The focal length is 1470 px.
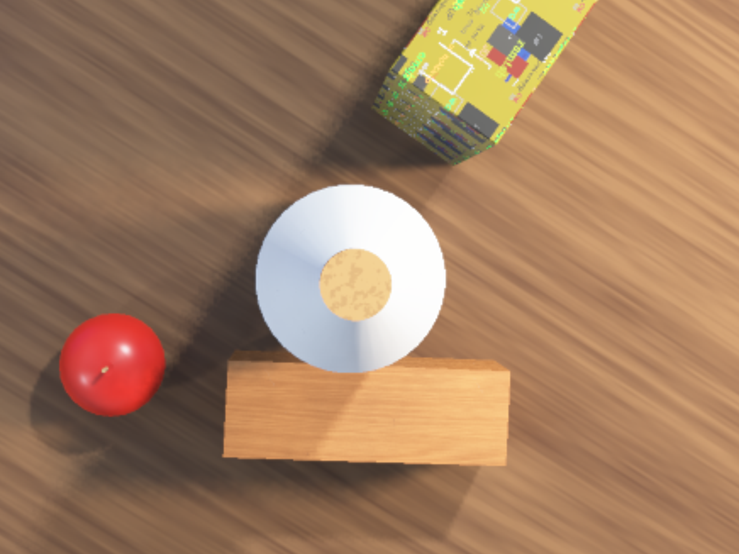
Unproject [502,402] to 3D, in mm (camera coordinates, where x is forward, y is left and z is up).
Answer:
(851, -77, -73)

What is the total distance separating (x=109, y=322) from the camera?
87.3cm

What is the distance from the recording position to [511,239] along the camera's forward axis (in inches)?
36.41

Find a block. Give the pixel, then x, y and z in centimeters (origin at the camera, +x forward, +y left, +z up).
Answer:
(366, 410), at (84.8, 0.1, -7.7)

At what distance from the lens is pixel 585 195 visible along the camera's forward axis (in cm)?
92.6

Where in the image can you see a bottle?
(350,278)

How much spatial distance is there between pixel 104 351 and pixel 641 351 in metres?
0.332

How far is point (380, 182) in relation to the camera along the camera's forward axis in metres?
0.921

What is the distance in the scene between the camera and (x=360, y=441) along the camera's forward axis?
2.783 feet

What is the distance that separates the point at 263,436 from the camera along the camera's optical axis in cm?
84.6

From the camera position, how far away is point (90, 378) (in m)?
0.862

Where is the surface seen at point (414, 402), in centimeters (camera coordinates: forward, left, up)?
(84.9, -2.6, -7.2)

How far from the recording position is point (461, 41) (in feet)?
2.306
